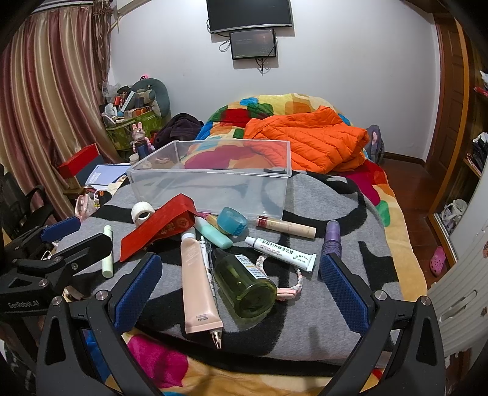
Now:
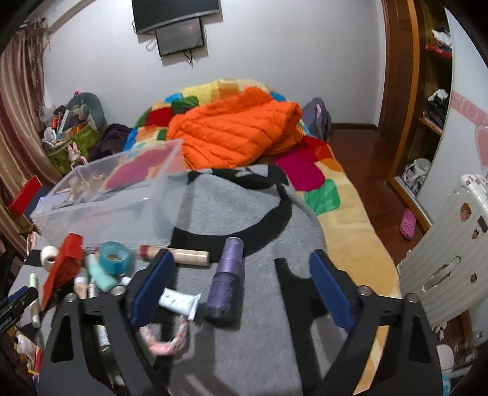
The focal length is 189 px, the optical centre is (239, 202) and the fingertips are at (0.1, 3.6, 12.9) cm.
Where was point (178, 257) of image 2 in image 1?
[293, 229]
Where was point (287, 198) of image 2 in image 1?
[363, 203]
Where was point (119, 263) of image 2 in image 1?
[242, 225]
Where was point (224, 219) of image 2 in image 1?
[320, 210]
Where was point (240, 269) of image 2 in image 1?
[340, 241]
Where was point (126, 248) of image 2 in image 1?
[242, 216]
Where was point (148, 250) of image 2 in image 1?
[266, 220]
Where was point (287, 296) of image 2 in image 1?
[367, 267]
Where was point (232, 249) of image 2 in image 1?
[334, 227]
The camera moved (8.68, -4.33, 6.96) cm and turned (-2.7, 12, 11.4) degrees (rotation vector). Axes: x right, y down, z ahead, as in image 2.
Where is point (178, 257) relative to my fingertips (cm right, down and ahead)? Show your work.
Match in image 1: (293, 229)
Lens distortion: too large to triangulate
Depth by eye ≈ 18.3 cm
Right of the camera ≈ -6.4 cm
Down from the camera ≈ 5.8 cm
Offset = (right, down, depth) − fingertips = (-6.4, 5.8, 18.3) − (0.1, 3.6, 12.9) = (-6.5, 2.2, 5.4) cm
Would the fingertips close on that exact spot? no
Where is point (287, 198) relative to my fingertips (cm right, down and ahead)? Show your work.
Match in image 1: (363, 203)
Lens distortion: too large to triangulate
Depth by eye ≈ 24.3 cm
Right of the camera = (x − centre x) × depth / focal length = (287 − 239) × 24.3 / 189 = 6.2 cm
Down from the camera = (y − centre y) × depth / focal length = (198 − 202) × 24.3 / 189 = -0.5 cm
Offset = (right, down, depth) − fingertips = (6.2, -0.5, 24.3) − (0.1, 3.6, 12.9) = (6.1, -4.1, 11.4) cm
Would the fingertips close on that exact spot? no
